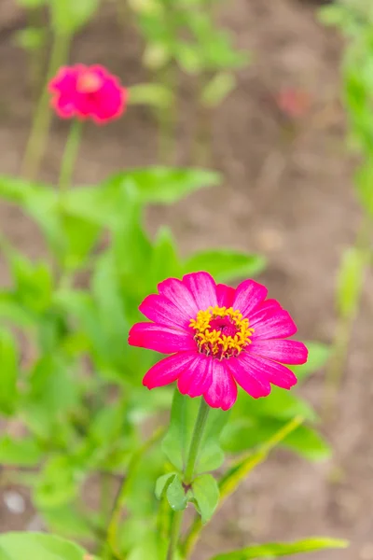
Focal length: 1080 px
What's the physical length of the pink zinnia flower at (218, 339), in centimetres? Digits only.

5.8

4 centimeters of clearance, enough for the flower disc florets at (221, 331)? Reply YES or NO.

YES

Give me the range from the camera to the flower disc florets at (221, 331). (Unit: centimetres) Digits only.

36.3

